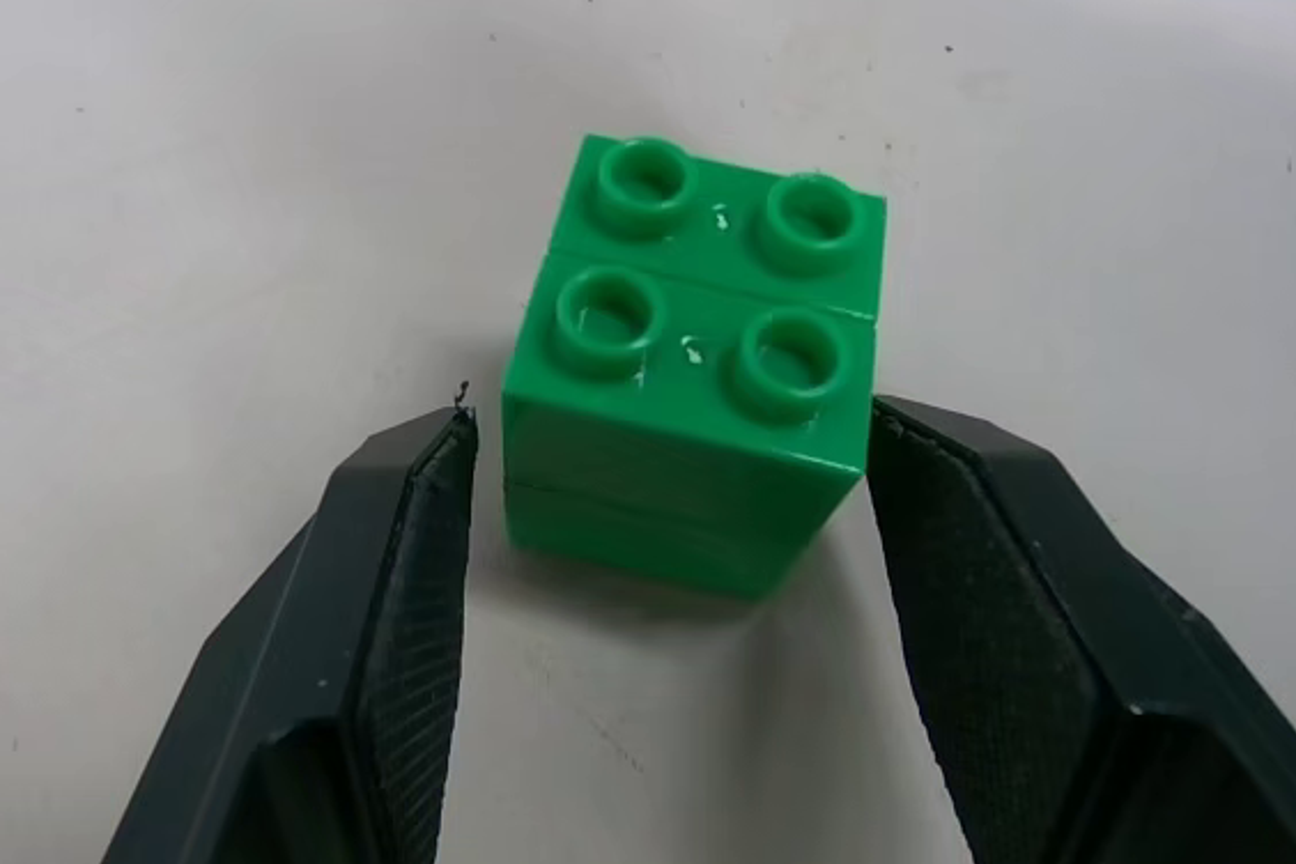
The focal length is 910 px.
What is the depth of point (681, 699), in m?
0.102
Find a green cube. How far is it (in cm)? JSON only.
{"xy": [690, 373], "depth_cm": 8.6}
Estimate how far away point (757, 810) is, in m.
0.097
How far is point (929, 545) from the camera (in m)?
0.091
